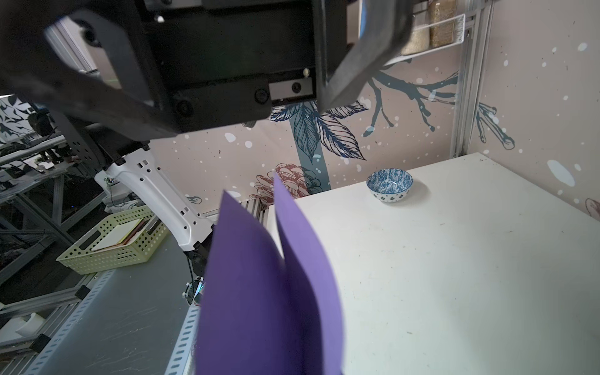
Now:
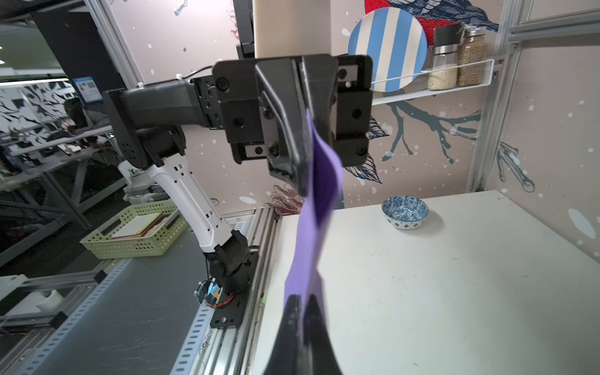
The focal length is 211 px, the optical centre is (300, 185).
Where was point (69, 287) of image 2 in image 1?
[50, 308]
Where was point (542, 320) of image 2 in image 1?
[529, 271]
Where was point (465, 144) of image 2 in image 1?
[444, 110]
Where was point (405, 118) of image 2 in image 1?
[382, 89]
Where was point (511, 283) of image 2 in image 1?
[497, 240]
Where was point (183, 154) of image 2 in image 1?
[147, 148]
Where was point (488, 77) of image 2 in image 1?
[461, 35]
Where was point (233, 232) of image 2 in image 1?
[213, 226]
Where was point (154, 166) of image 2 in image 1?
[114, 165]
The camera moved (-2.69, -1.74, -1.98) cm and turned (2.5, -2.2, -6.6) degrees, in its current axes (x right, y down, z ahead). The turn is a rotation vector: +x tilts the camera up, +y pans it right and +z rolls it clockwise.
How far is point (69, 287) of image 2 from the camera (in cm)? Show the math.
In image 1: (50, 308)
Lens distortion: small, but non-square pixels can throw off triangulation
Estimated depth: about 64.4 cm
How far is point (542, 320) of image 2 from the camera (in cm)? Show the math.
In image 1: (529, 271)
Lens distortion: small, but non-square pixels can throw off triangulation
Estimated depth: about 36.7 cm
